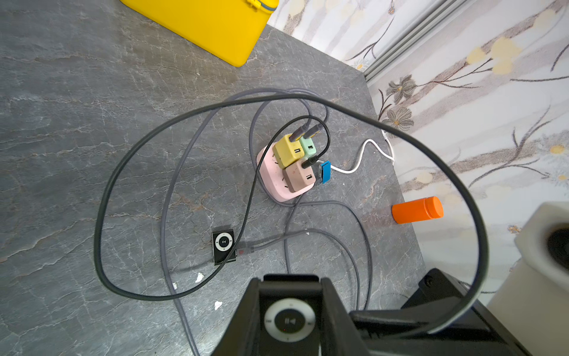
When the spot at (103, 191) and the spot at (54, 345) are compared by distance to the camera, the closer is the spot at (54, 345).
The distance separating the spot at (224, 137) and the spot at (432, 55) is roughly 28.5 inches.
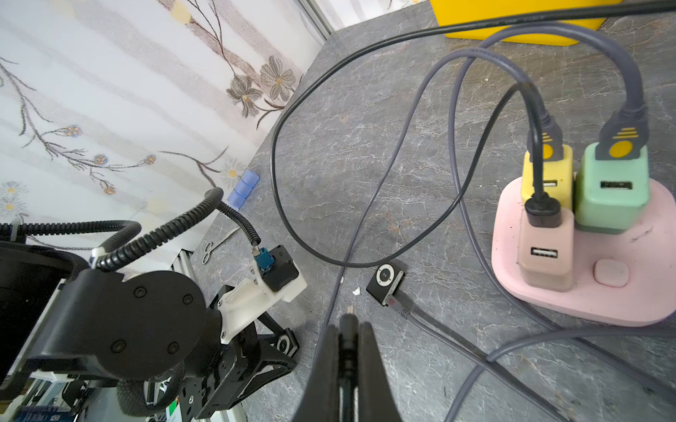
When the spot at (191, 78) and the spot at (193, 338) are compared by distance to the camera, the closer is the spot at (193, 338).
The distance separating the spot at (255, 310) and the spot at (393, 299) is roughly 5.2 inches.
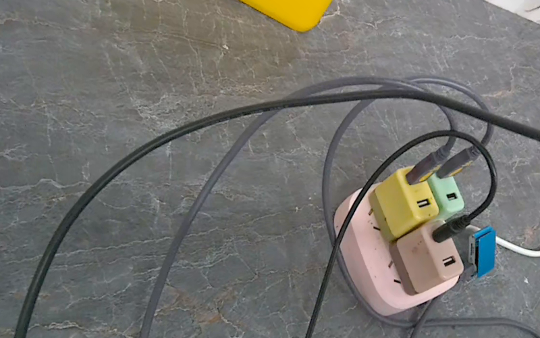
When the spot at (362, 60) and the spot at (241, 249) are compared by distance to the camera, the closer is the spot at (241, 249).
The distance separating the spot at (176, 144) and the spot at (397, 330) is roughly 8.6 inches.
